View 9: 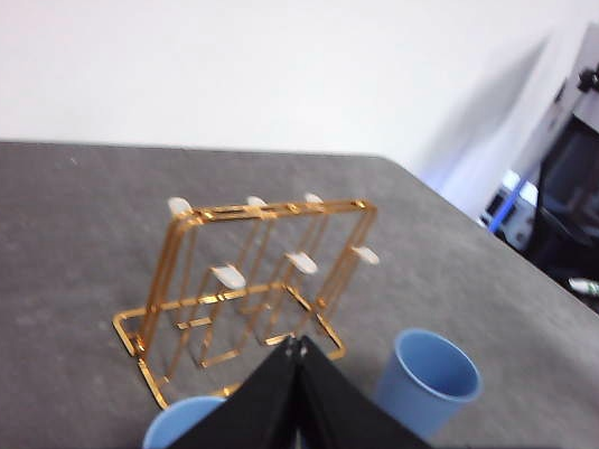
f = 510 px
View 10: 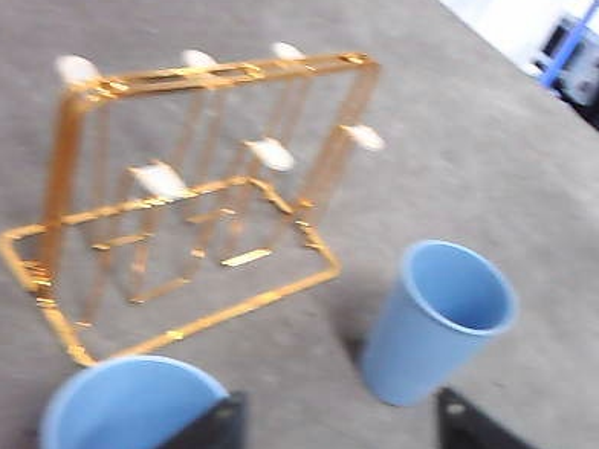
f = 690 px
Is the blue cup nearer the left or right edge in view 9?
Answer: left
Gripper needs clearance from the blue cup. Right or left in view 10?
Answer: left
